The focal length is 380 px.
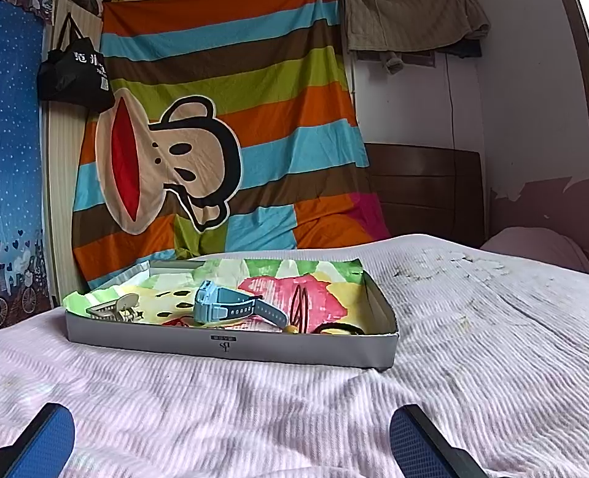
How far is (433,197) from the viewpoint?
1769 millimetres

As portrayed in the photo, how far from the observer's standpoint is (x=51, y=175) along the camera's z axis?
1.250 m

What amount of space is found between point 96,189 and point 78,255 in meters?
0.292

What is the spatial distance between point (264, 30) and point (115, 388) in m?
1.883

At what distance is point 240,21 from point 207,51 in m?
0.245

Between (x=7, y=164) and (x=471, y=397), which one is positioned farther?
(x=7, y=164)

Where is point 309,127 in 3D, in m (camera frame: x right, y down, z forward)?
(0.080, -0.500, 1.654)

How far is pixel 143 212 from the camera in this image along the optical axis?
140.2cm

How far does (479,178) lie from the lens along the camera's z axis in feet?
5.784

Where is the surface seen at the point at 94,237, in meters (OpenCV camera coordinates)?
(-0.813, -0.028, 1.399)

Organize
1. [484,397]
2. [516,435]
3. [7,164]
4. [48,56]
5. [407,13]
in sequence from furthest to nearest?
[407,13] → [48,56] → [7,164] → [484,397] → [516,435]

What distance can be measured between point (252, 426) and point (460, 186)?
1795mm

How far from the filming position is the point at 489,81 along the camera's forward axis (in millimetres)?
1656

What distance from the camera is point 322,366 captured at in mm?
328

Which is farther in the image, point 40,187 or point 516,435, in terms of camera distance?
point 40,187

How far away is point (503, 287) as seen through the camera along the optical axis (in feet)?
1.471

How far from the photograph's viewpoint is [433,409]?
0.788 feet

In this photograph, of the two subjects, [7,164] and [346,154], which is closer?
[7,164]

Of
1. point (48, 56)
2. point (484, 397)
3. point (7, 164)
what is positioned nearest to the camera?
point (484, 397)

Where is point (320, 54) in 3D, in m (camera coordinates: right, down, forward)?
(0.160, -0.916, 1.718)

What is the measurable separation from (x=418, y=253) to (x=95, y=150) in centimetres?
140.4

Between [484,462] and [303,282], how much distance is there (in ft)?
1.246

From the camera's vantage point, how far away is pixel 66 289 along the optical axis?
1327 mm
